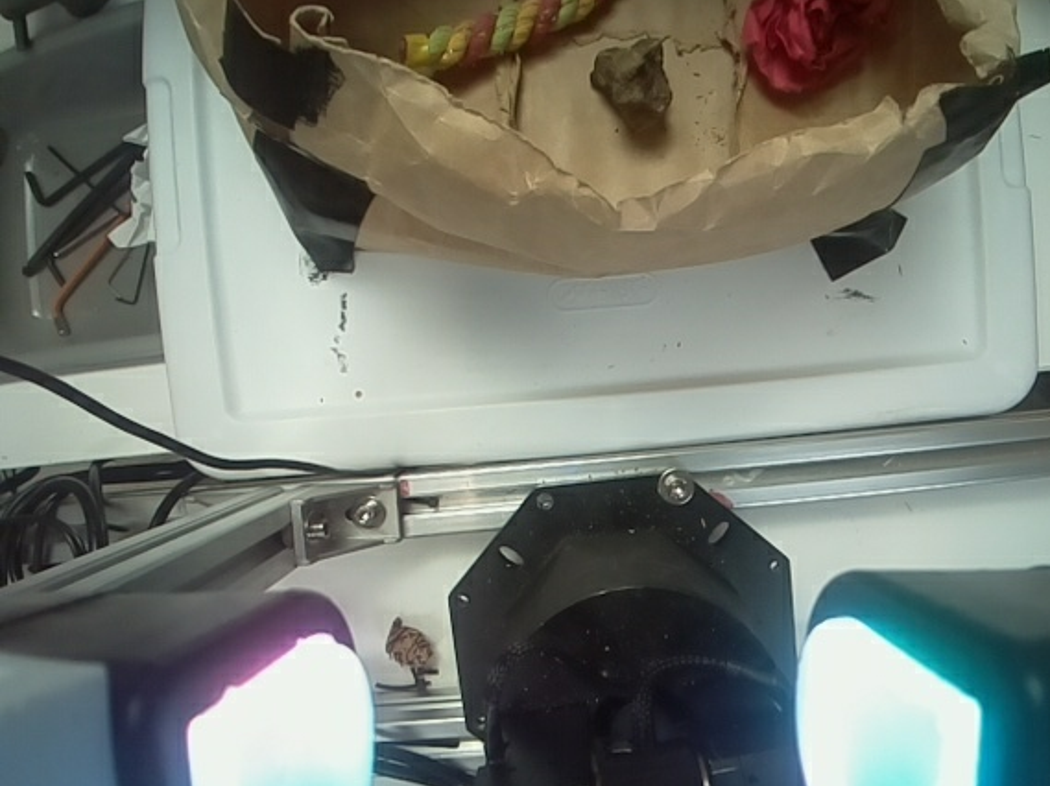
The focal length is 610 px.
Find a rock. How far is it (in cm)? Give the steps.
Position in the image: (635, 76)
Endpoints: (596, 88), (664, 74)
Span in pixels = sqrt((664 - 596)^2 + (88 - 74)^2) = 69 px
True span ≈ 3.1 cm
Distance = focal length * true span / span in pixels = 610 * 3.1 / 69 = 27.4 cm
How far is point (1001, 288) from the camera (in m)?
0.285
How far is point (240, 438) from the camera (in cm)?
29.3
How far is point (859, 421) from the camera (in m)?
0.288
